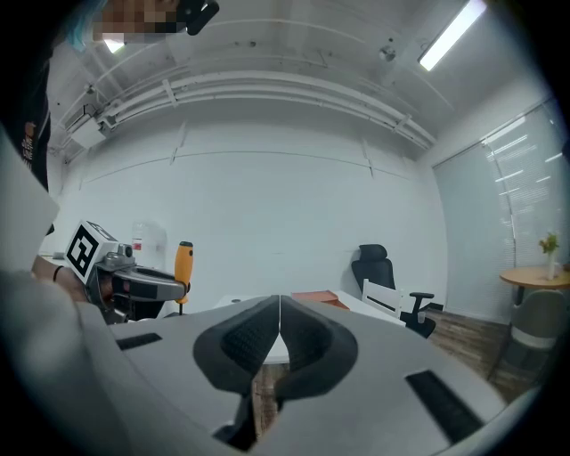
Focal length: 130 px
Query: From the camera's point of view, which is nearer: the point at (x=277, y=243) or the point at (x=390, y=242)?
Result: The point at (x=277, y=243)
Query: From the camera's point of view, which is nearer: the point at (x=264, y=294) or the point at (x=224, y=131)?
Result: The point at (x=264, y=294)
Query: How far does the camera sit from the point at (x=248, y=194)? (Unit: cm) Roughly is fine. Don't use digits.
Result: One hundred twenty-six centimetres
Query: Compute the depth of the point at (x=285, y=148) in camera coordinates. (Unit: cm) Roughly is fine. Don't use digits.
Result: One hundred forty centimetres
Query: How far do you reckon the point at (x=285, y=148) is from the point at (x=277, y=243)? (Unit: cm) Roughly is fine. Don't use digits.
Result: One hundred seven centimetres
